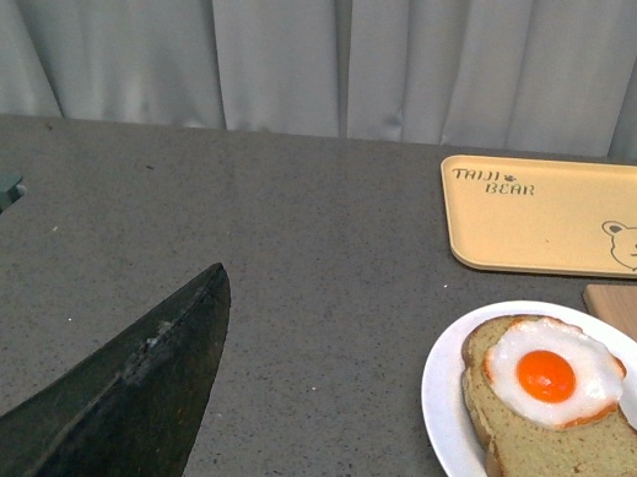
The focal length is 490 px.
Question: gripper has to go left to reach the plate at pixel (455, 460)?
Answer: No

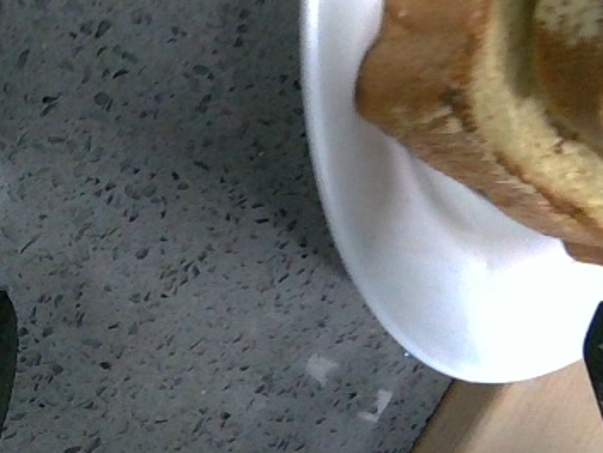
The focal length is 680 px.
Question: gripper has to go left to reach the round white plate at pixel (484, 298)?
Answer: No

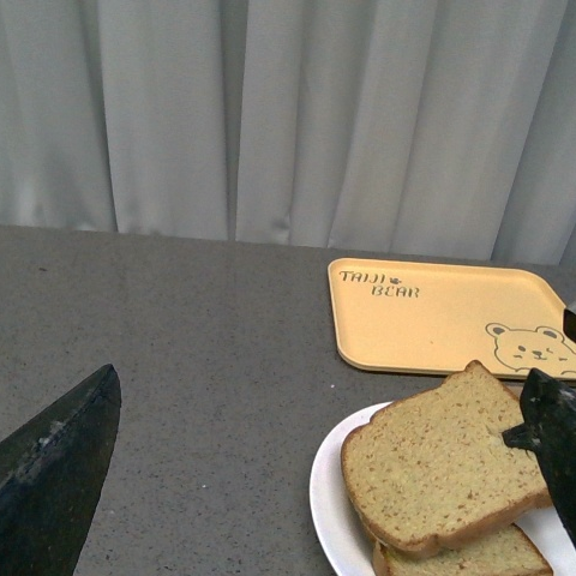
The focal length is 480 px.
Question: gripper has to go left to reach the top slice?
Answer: No

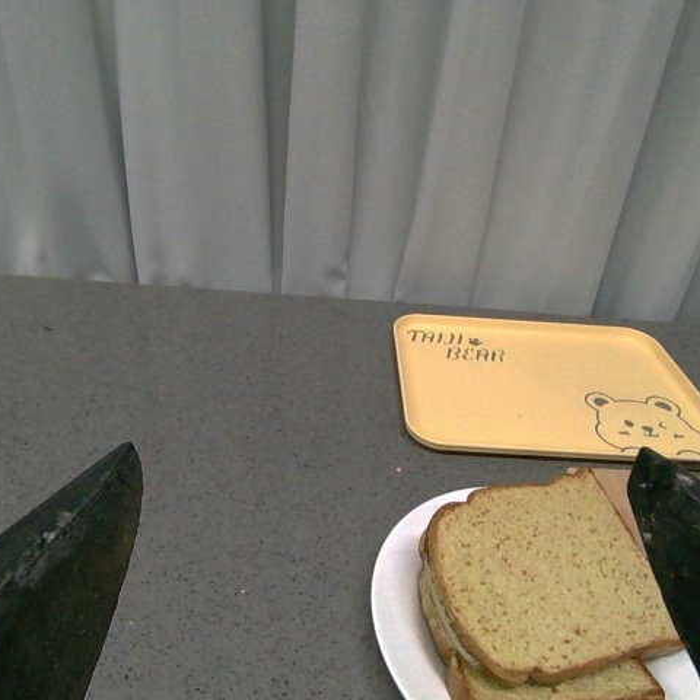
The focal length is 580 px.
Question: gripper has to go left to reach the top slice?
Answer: No

